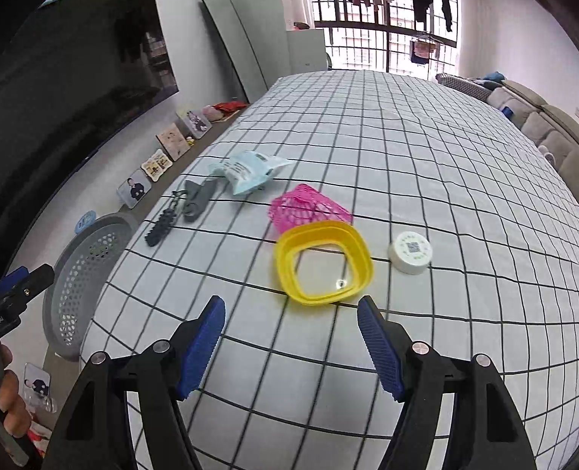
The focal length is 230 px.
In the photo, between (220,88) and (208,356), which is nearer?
(208,356)

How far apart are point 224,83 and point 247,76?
22.5 centimetres

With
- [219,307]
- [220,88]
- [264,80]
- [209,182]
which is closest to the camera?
[219,307]

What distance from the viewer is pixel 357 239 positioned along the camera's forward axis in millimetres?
184

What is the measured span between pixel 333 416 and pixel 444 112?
2.129ft

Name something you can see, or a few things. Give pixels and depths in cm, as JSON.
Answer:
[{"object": "yellow square lid", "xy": [324, 266], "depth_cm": 18.9}, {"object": "checked tablecloth", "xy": [422, 158], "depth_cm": 28.5}, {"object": "white round cap", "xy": [411, 251], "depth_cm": 17.5}, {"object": "pale blue packet", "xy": [248, 170], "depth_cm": 23.8}]

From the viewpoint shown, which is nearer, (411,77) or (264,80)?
(411,77)

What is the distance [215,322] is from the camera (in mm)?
99

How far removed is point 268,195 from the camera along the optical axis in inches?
10.14

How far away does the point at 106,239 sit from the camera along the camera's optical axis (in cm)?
35.5

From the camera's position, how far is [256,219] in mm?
234

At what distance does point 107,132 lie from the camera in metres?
0.69

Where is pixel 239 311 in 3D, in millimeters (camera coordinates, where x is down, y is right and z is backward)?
(59, -39, -171)

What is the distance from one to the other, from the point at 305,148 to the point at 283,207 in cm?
15.7

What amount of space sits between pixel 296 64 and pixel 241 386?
2.33 m

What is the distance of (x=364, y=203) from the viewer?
0.23 metres

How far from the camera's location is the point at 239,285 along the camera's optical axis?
7.37 inches

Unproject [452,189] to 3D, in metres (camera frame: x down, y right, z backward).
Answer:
(-0.061, 0.206, -0.238)
